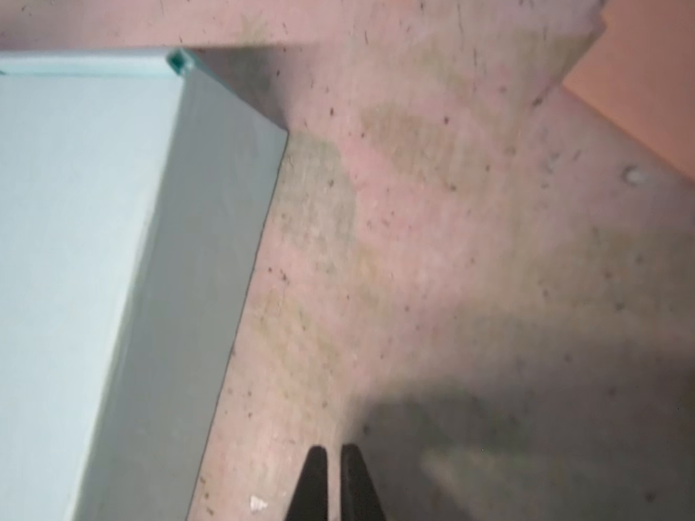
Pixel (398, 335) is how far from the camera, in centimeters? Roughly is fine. about 10cm
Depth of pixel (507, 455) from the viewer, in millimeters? about 92mm
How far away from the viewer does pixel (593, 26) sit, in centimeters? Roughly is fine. about 10cm
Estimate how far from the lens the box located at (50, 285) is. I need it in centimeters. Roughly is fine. about 10cm
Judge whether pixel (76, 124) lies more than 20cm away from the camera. nope
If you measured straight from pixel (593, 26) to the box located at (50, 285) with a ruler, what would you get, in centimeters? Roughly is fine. about 17cm
